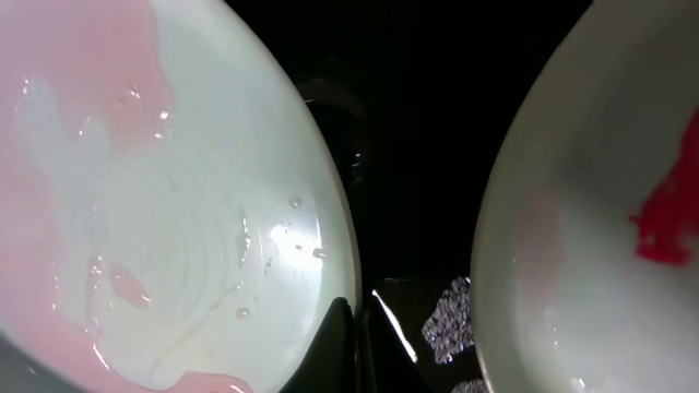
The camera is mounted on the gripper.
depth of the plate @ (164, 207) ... 4 in
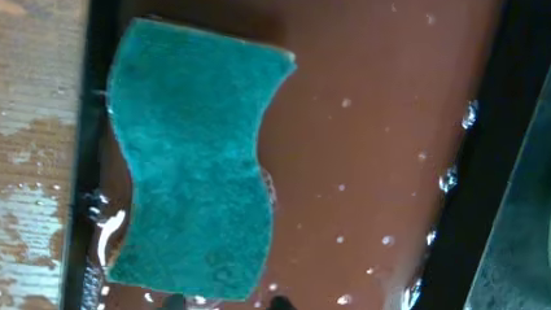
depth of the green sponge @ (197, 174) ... 7 in
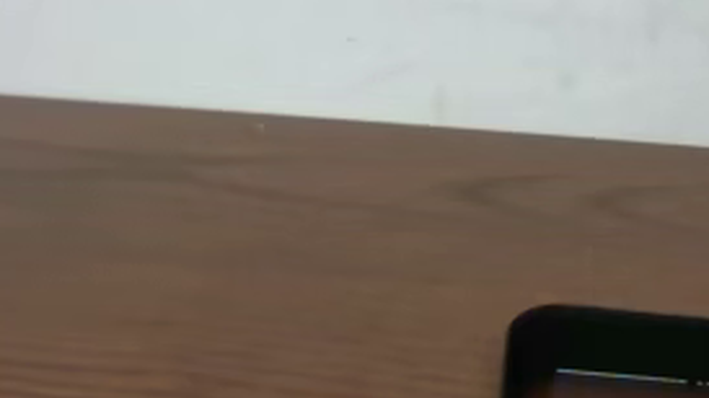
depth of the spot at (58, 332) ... 16 in
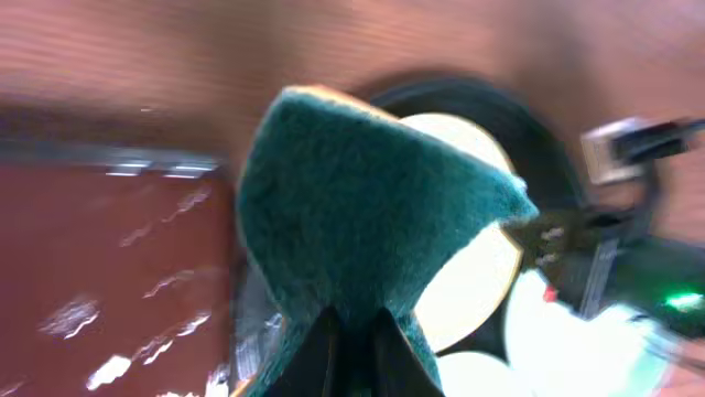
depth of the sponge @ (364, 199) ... 3 in
